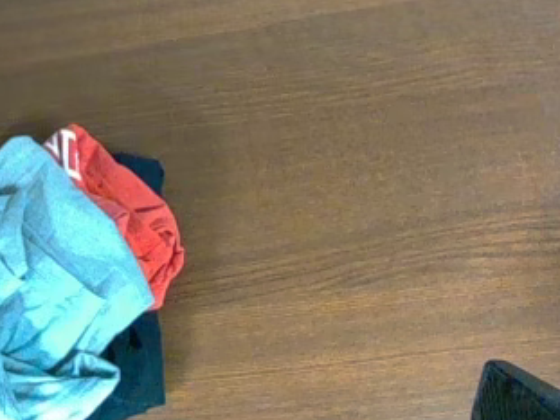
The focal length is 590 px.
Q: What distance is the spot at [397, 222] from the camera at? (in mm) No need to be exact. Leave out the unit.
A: 537
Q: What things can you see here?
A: Blue, red and dark cloths, a wood-grain surface, a black object at the corner
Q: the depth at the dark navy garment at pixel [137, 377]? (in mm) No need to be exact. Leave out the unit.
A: 445
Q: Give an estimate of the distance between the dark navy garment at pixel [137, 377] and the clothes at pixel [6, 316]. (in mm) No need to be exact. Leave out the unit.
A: 117
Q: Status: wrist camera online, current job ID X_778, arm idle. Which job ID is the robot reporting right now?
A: The current job ID is X_778.
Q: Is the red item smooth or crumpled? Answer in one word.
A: Crumpled
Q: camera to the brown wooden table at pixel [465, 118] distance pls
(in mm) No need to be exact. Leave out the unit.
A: 566
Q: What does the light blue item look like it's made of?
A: It looks like it's made of soft fabric.
